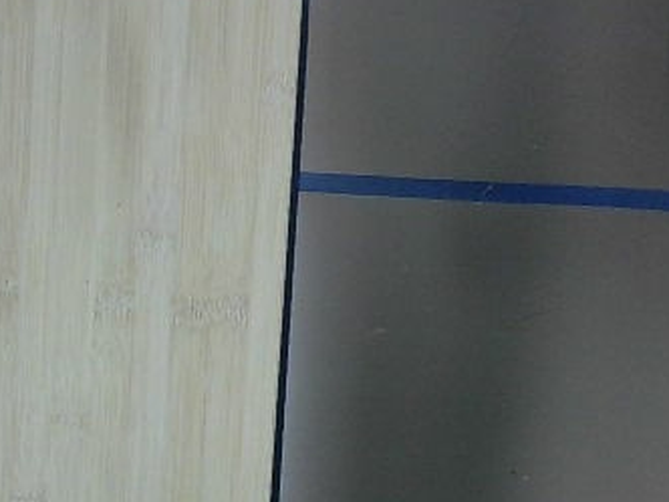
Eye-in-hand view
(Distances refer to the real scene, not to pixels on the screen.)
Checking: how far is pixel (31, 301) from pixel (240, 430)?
0.123 meters
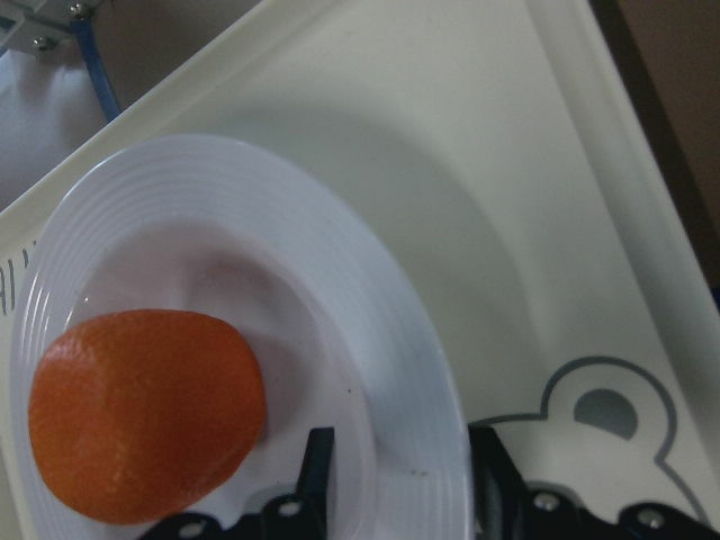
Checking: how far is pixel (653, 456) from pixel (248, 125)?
0.184 meters
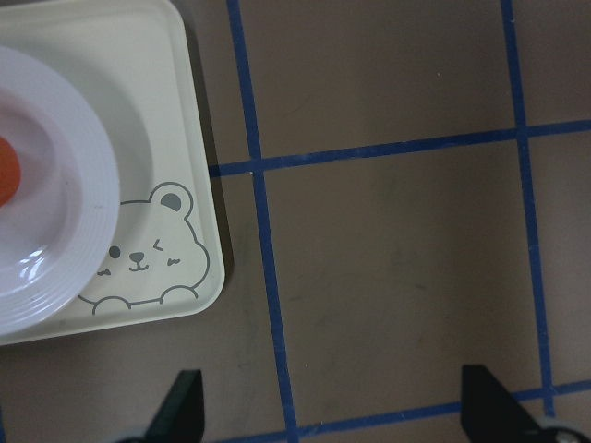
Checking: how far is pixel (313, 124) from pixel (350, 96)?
0.040 meters
